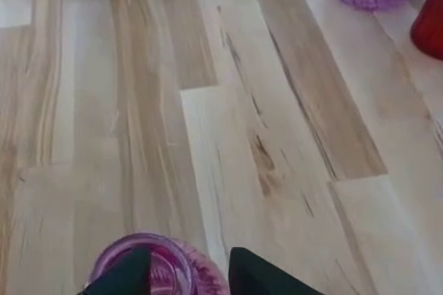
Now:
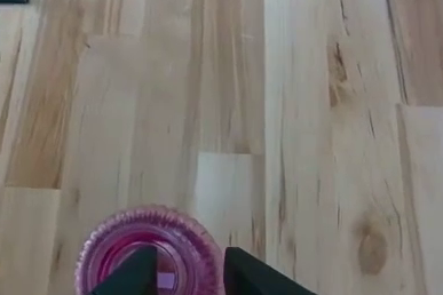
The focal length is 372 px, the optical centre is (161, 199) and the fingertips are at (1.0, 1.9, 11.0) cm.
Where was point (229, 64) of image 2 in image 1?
[159, 172]
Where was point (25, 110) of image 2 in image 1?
out of view
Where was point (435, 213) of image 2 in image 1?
[394, 283]
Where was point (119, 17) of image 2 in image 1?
[51, 148]
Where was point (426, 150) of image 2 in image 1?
[367, 219]
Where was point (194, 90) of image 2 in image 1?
[128, 203]
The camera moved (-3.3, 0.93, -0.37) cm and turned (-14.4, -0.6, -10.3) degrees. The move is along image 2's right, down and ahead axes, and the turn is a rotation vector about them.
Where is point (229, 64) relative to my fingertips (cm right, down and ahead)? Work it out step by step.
Same point in image 1: (159, 172)
Lens distortion: small
Corrected for the turn = (159, 172) rotated by (14.4, 0.6, 10.3) degrees = (177, 75)
Disparity in x = 177 - 229 = -52 px
Pixels from centre = 177 - 161 = 16 px
Depth = (focal length × move right - pixels from centre × move ahead) / disparity = (372 × (-3.3) - 16 × (-0.37)) / (-52) = (-1227.6 - (-5.92)) / (-52) = -1221.68 / (-52) = 23.5 cm
Right of the camera = (x - centre x) × depth / focal length = (229 - 161) × 23.5 / 372 = 4.3 cm
Down from the camera = (y - centre y) × depth / focal length = (64 - 199) × 23.5 / 372 = -8.5 cm
Offset = (right, down, depth) - fingertips = (4.3, -8.5, 23.5) - (1.0, 1.9, 11.0) = (3.3, -10.4, 12.5) cm
Between the fingers? no
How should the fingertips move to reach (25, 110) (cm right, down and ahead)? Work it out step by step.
Same point in image 1: out of view, so can't triangulate
Depth by eye ≈ 22.9 cm
Right of the camera = (x - centre x) × depth / focal length = (25 - 161) × 22.9 / 372 = -8.4 cm
Down from the camera = (y - centre y) × depth / focal length = (110 - 199) × 22.9 / 372 = -5.5 cm
Offset = (right, down, depth) - fingertips = (-8.4, -5.5, 22.9) - (1.0, 1.9, 11.0) = (-9.4, -7.4, 11.9) cm
Between the fingers? no
